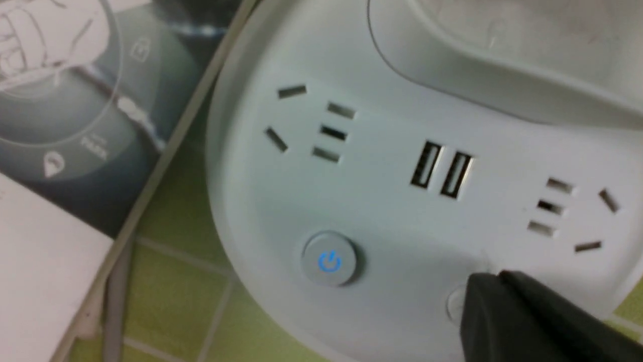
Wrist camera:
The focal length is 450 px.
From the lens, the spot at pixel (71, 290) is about 13.2 cm away.
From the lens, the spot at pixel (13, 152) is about 12.4 cm away.
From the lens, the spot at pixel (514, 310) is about 9.8 cm away.
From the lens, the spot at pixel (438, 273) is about 14.5 cm away.
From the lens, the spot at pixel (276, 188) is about 14.2 cm away.
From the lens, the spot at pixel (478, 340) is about 10.7 cm away.
